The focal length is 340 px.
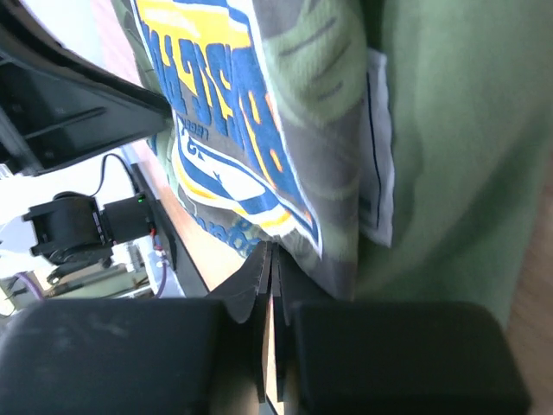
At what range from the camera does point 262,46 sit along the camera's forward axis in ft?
0.235

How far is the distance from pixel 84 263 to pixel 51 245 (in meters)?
0.051

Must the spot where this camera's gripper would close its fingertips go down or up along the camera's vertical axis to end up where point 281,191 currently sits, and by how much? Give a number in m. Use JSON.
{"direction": "up", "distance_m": 0.023}

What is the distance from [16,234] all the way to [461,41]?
49.4 centimetres

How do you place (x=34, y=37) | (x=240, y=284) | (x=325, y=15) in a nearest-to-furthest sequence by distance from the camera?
(x=325, y=15)
(x=240, y=284)
(x=34, y=37)

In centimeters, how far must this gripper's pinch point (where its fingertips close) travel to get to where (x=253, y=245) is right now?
0.9

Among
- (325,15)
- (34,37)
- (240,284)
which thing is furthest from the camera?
(34,37)

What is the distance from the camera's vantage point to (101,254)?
1.493 ft

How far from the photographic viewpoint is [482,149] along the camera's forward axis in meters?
0.065

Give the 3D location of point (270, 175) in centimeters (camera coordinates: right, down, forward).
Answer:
(-0.2, -1.0, 10.8)

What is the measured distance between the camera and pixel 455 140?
0.067 m

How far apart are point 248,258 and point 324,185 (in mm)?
48

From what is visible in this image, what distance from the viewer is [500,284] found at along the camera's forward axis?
7.6cm

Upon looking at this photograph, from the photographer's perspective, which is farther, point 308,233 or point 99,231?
point 99,231

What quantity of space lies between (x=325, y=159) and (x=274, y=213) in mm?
50

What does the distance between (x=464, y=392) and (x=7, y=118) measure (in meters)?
0.240

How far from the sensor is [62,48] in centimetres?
21.5

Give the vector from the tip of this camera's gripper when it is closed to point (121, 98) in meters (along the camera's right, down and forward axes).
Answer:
(-0.093, -0.084, 0.056)

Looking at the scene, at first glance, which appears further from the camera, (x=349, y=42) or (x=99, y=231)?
(x=99, y=231)

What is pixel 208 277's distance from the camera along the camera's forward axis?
1.124ft

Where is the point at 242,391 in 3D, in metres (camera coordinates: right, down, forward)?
(-0.006, 0.033, 0.061)

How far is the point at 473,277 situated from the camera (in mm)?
80

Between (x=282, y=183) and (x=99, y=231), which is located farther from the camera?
(x=99, y=231)

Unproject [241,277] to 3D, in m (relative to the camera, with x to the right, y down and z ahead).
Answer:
(-0.011, 0.020, 0.098)

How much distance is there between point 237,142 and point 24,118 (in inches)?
6.13

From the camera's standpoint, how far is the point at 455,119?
6.5cm

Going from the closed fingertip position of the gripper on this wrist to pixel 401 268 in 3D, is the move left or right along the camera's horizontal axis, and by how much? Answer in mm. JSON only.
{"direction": "right", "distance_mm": 36}
